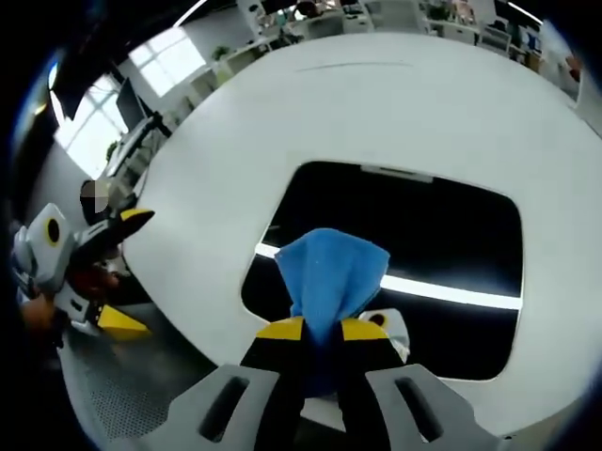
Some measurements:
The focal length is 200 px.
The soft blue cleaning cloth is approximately 6.0 cm in width.
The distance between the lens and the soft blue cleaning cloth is 10.9 cm.
